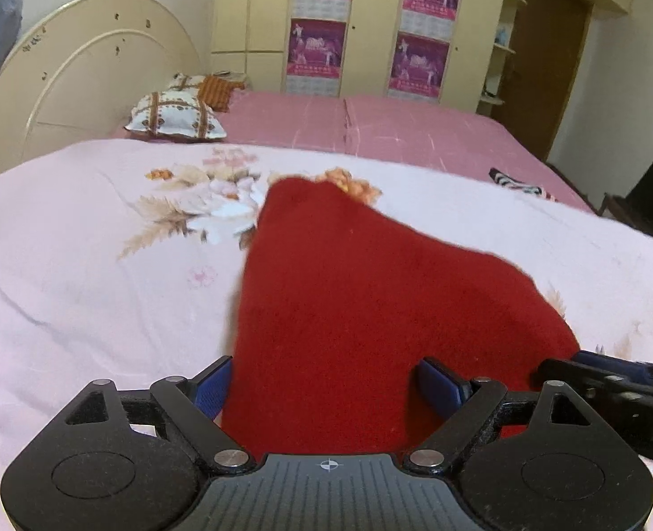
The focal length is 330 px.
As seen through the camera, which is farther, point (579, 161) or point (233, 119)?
point (579, 161)

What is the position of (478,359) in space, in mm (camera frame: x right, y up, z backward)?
(72, -44, -141)

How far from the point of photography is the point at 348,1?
1.719 meters

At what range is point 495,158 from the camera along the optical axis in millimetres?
1140

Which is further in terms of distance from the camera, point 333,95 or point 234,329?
point 333,95

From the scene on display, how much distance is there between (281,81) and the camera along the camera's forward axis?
6.968 ft

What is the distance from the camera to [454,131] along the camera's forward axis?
132.5 cm

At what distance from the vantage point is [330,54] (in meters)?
1.990

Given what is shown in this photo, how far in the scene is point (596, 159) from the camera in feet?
7.244

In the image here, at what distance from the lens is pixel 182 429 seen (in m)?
0.068

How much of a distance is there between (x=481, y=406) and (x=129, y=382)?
0.155 meters

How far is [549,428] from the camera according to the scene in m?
0.058

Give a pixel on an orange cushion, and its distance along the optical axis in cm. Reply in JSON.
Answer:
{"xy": [215, 90], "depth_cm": 145.9}

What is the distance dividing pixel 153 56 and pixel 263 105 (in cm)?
64.2

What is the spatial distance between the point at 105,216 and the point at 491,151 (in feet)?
4.502

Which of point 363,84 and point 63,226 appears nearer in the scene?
point 63,226

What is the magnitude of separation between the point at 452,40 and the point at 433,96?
47.7 cm

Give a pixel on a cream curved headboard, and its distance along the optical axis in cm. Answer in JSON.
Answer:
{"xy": [84, 89], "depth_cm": 83.3}

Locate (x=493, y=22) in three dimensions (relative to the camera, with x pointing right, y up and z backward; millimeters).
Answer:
(1191, 1790, -1697)

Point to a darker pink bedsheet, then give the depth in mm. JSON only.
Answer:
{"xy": [373, 125], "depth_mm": 1234}
